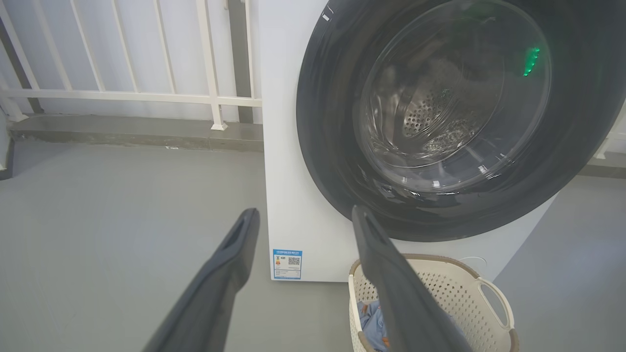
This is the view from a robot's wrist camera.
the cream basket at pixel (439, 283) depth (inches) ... 21.4
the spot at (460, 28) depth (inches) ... 13.0
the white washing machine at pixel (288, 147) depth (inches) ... 15.5
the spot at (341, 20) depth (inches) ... 11.2
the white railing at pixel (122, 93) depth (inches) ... 40.9
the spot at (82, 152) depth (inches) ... 41.4
